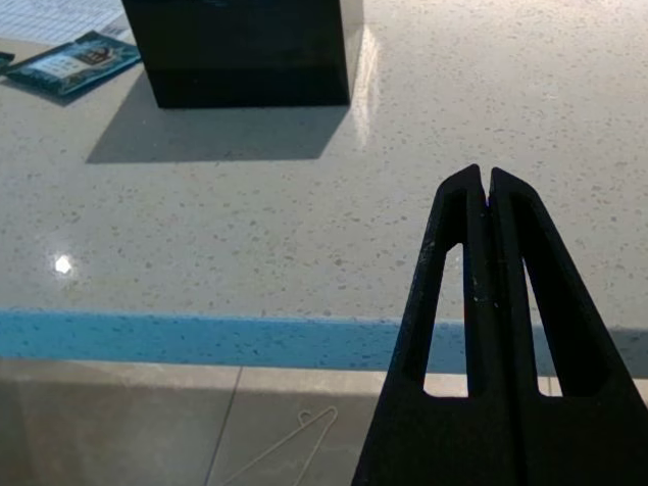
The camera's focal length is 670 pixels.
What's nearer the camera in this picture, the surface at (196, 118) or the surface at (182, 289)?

the surface at (182, 289)

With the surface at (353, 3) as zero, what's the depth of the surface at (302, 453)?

The surface at (302, 453) sits 819 mm further back.

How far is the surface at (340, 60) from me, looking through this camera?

It's roughly 438 mm from the lens.

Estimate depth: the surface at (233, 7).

I'd estimate 420 mm.

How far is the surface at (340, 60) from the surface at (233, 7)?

roughly 75 mm

